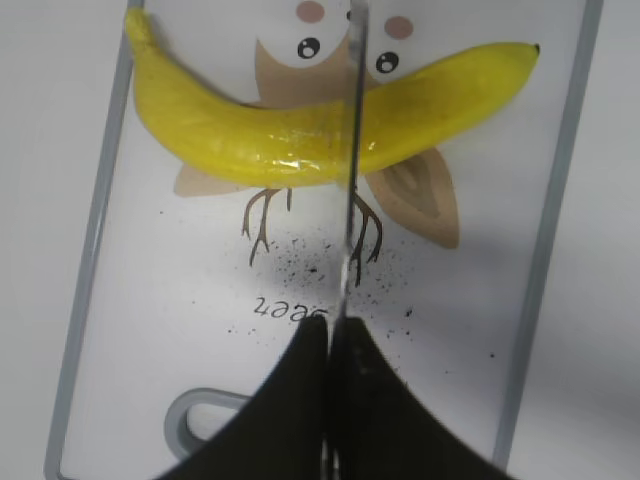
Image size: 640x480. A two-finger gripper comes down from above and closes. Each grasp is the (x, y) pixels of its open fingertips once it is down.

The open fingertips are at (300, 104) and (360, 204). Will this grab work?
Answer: No

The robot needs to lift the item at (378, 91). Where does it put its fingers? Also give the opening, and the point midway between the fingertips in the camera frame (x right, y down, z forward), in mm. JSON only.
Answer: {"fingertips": [[418, 49], [465, 159]], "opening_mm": 55, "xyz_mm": [55, -56, 230]}

